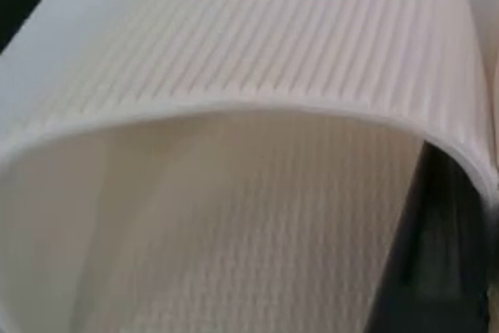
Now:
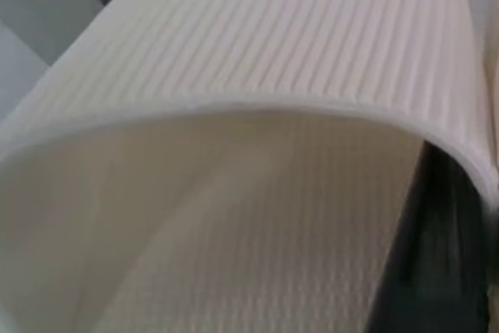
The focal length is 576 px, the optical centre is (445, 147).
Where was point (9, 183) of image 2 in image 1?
moved
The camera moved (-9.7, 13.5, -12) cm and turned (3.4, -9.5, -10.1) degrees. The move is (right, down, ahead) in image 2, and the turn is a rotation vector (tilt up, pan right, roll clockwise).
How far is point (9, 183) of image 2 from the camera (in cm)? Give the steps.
Match in image 1: it moved, so can't triangulate
Depth by eye: about 10.9 cm
